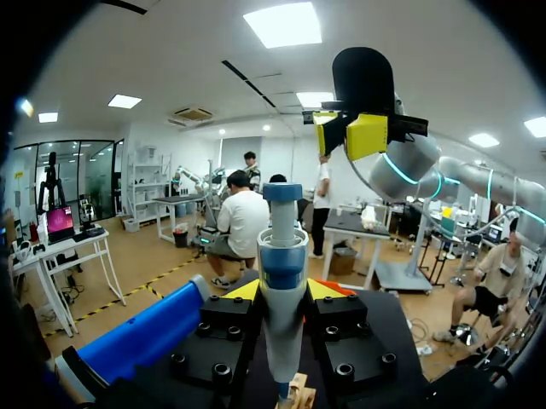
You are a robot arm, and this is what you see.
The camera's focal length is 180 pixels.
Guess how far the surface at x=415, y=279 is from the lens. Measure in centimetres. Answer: That's 180.1 centimetres.
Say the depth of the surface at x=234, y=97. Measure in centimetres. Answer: About 269.7 centimetres from the camera.
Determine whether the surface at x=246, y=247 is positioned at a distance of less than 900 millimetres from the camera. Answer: no
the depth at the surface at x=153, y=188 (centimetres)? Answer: 390.3 centimetres, roughly.
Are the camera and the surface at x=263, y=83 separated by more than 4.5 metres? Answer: no
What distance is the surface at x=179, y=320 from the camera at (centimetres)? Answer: It's about 20.0 centimetres away.
